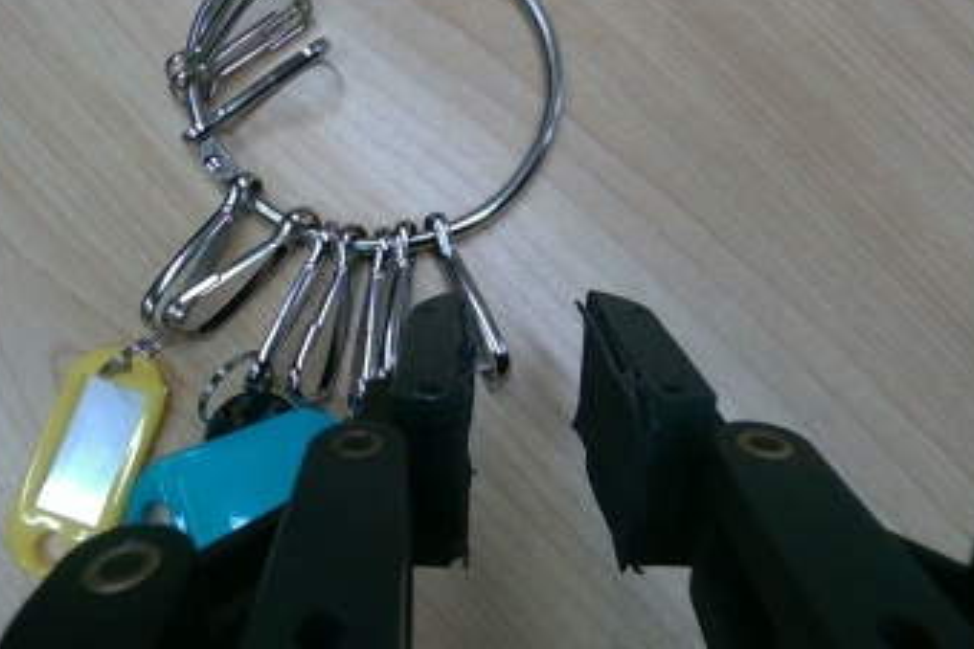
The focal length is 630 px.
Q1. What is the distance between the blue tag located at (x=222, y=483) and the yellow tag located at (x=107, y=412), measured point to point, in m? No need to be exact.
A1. About 0.03 metres.

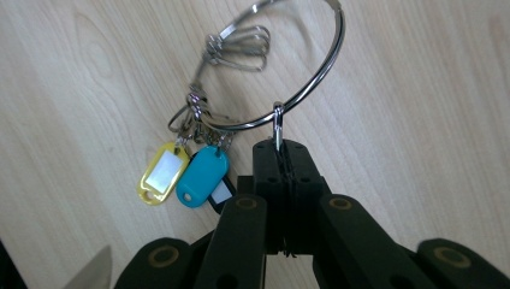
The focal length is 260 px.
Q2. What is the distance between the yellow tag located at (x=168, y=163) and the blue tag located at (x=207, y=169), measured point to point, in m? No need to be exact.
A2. About 0.03 metres.

